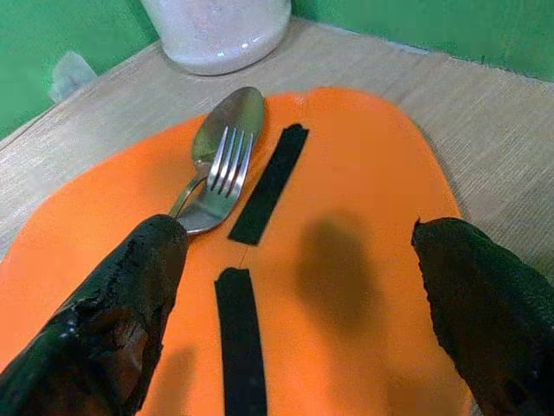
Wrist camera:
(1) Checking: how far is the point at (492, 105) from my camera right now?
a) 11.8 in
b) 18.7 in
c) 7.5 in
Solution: c
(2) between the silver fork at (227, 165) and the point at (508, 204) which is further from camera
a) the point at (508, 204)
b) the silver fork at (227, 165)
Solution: b
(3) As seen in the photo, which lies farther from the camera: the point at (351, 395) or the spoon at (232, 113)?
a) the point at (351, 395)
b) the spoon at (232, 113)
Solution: b
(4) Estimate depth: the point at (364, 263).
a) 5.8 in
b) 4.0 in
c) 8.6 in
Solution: a
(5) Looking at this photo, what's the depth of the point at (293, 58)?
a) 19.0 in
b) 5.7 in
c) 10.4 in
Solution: c
